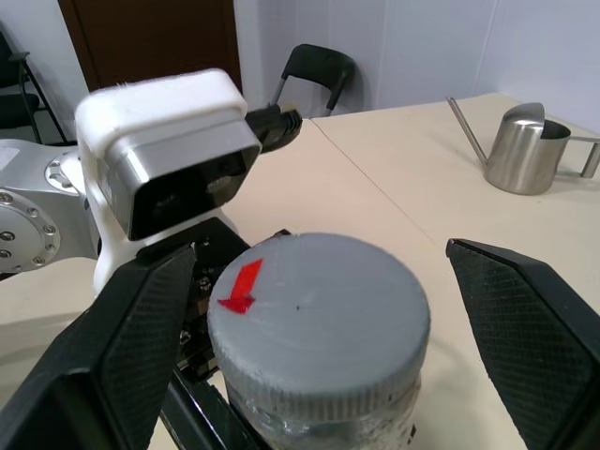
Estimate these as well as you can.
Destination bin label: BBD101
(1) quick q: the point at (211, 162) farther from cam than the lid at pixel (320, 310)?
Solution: yes
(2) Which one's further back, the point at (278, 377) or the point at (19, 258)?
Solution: the point at (19, 258)
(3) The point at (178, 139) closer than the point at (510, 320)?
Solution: no
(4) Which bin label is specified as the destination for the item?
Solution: BBD101
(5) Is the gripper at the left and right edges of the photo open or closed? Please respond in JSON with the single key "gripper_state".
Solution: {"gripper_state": "open"}
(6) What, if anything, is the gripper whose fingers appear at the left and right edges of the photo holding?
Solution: Nothing
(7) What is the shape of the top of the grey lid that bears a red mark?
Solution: The top of the grey lid is round.
